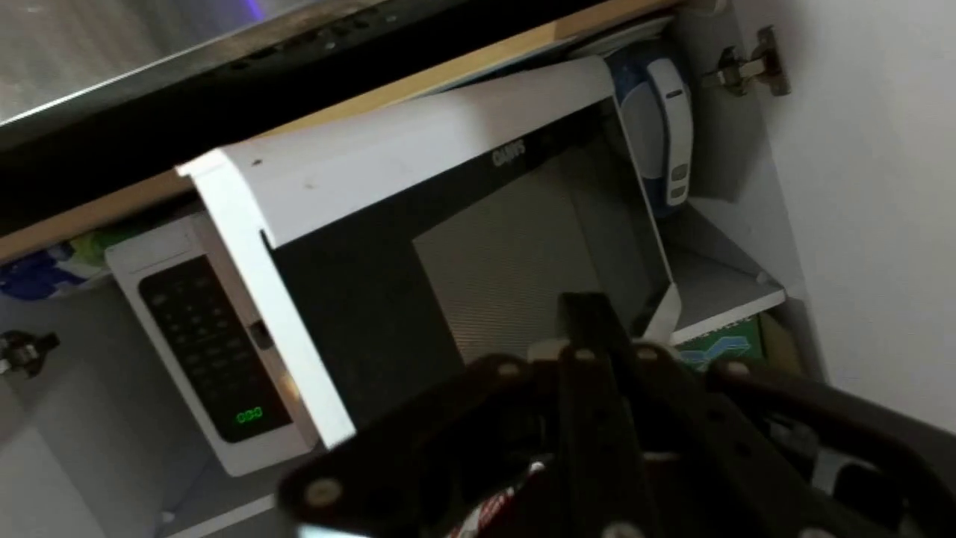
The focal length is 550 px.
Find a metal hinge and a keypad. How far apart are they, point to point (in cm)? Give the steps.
Metal hinge: at (738, 69), depth ~ 54.3 cm
Keypad: at (184, 294), depth ~ 55.1 cm
Difference in the image plane ~ 59.6 cm
Depth difference = 55.1 - 54.3 = 0.8 cm
Distance = sqrt(difference in the image plane**2 + depth difference**2) = sqrt(59.6**2 + 0.8**2) = 59.6 cm
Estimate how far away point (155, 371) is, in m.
0.719
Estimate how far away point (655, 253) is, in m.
0.558
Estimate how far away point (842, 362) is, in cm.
60.9
